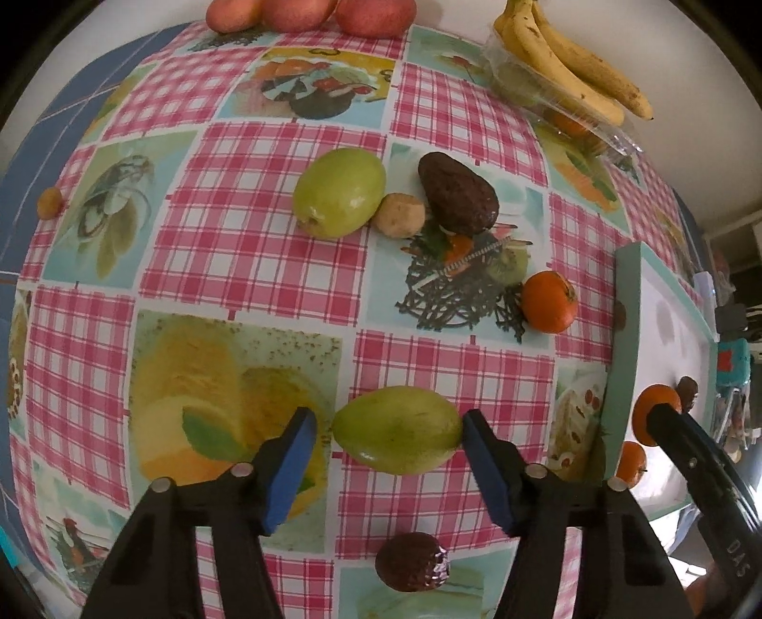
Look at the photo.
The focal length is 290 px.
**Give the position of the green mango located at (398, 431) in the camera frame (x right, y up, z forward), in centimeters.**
(0.5, -3.6, 10.7)

